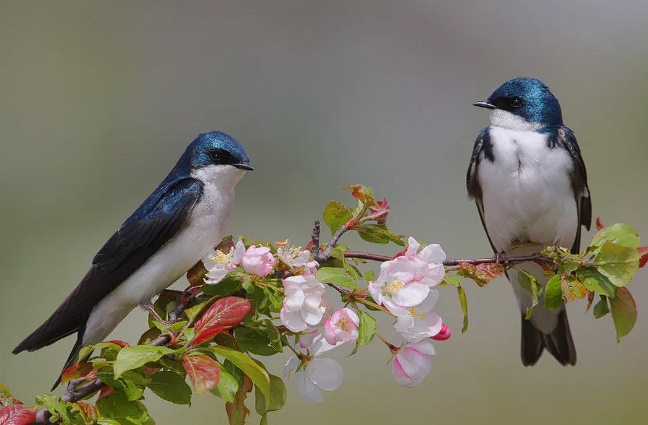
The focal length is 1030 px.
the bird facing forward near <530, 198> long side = 12.8 cm.
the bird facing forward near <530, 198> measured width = 5.0 cm.
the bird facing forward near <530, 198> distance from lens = 44.9 cm.
